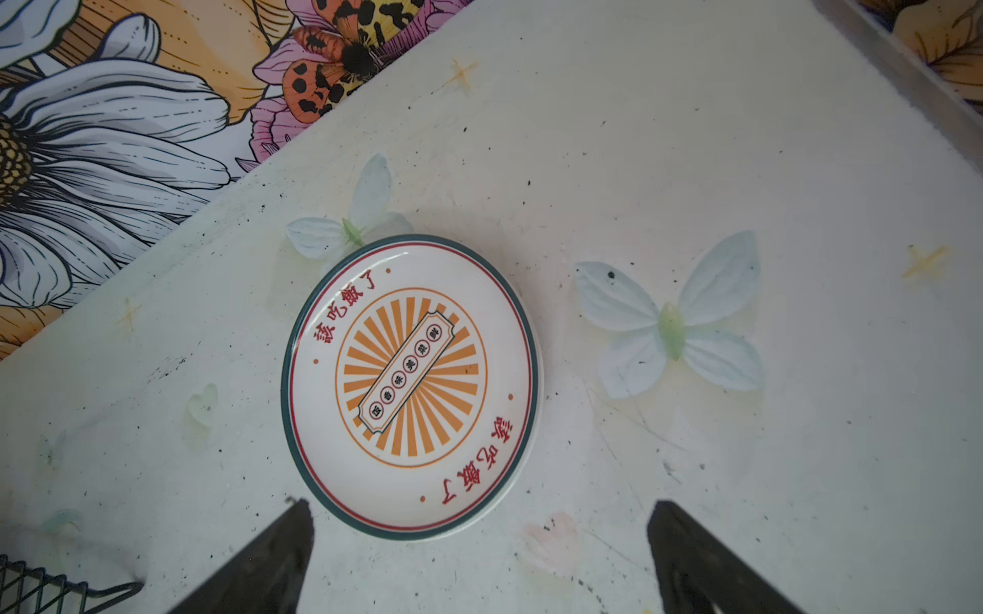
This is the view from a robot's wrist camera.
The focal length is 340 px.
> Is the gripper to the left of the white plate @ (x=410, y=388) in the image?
No.
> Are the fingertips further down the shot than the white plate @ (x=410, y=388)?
Yes.
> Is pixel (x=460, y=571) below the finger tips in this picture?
Yes.
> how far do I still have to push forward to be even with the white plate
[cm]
13.0 centimeters.
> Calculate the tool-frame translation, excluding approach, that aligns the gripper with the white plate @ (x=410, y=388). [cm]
Left by 4.6 centimeters / down by 5.4 centimeters.
